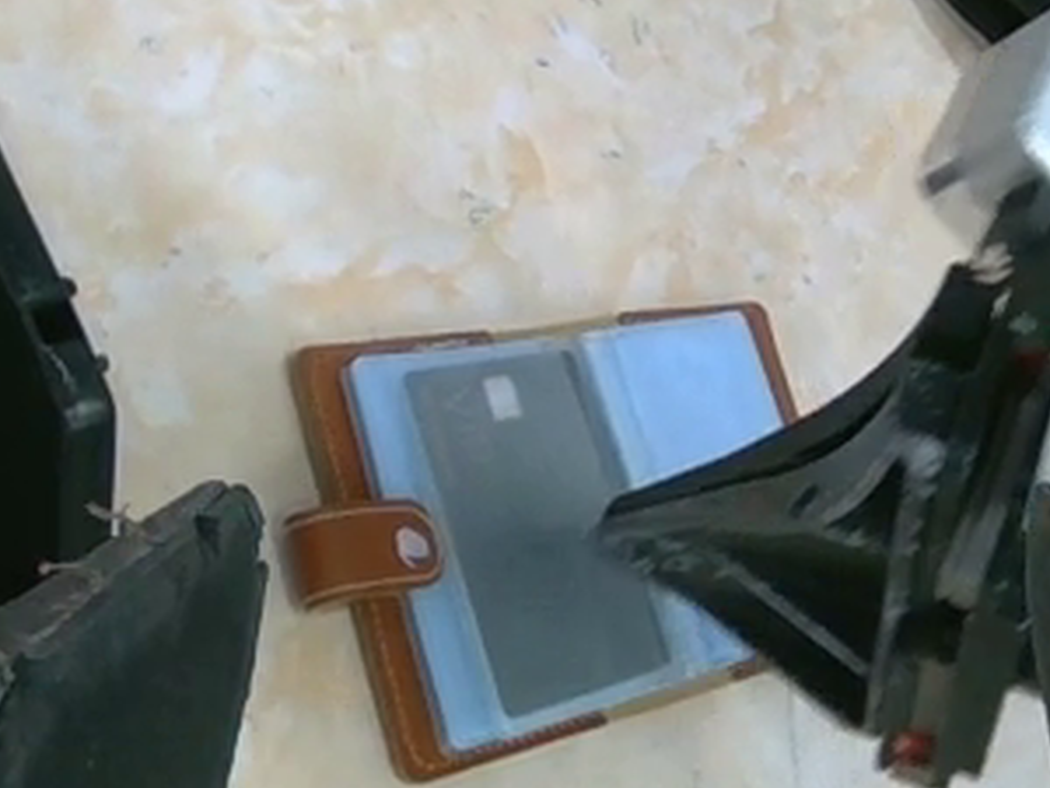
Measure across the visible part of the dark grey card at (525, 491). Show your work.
True size ≈ 8.5 cm
Opposite edges: (482, 362), (592, 691)
Size in pixels = √((592 − 482)² + (691 − 362)²) = 347 px
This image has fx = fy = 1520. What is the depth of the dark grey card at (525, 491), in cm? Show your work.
Distance from the camera = focal length × true size / size in pixels = 1520 × 8.5 / 347 = 37.2 cm
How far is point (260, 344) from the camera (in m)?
0.357
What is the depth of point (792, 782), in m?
0.404
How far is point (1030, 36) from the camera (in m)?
0.252
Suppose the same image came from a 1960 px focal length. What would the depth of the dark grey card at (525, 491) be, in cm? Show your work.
Distance from the camera = focal length × true size / size in pixels = 1960 × 8.5 / 347 = 48.0 cm
